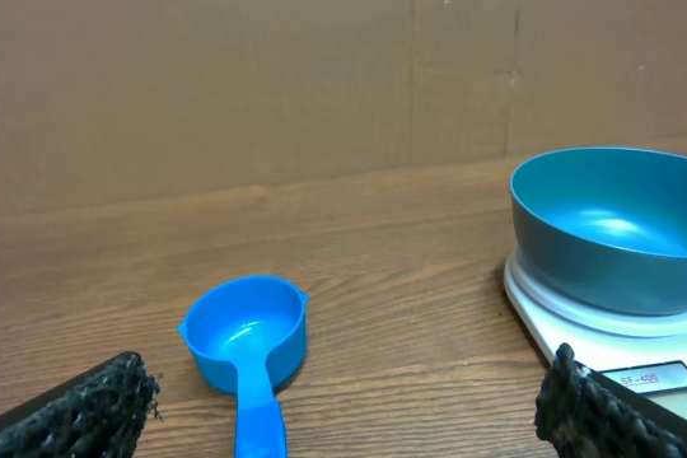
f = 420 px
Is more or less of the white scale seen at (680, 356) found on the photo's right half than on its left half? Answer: more
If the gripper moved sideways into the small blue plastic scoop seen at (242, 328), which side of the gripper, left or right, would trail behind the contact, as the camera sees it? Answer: right
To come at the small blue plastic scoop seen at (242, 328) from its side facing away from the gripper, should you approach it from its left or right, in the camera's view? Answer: left
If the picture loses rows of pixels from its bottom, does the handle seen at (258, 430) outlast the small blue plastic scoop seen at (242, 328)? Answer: no
